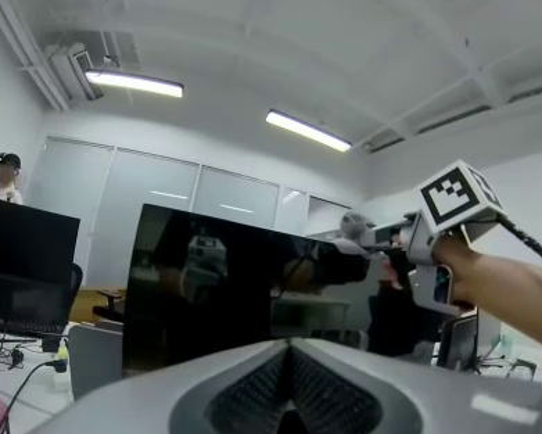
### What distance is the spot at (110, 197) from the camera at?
2.30 m

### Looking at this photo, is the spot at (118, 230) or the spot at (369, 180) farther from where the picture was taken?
the spot at (369, 180)

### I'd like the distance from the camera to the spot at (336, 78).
2.48 m

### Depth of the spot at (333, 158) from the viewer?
3.55 m

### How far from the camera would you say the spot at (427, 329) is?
0.35 m

